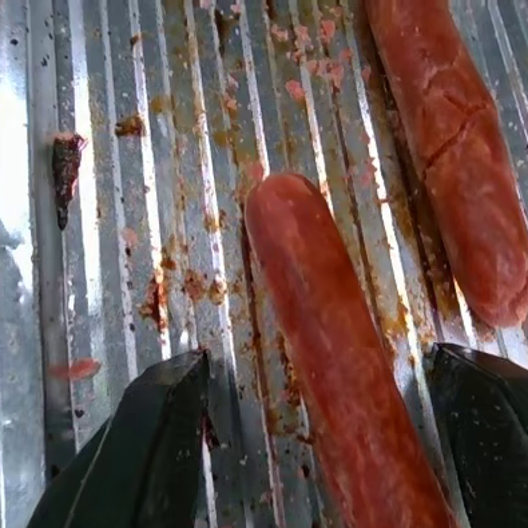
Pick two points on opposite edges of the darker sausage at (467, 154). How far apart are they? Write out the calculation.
Real span ≈ 1.9 cm
Endpoints: (417, 170), (504, 143)
Span in pixels = √((504 − 417)² + (170 − 143)²) = 91 px
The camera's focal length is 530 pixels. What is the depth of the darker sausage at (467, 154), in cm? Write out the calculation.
Depth = focal length × real span / span in pixels = 530 × 1.9 / 91 = 11.1 cm
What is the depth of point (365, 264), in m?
0.116
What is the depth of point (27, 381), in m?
0.101
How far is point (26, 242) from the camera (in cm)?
10.7
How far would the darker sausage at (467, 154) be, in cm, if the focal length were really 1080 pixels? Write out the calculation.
Depth = focal length × real span / span in pixels = 1080 × 1.9 / 91 = 22.5 cm
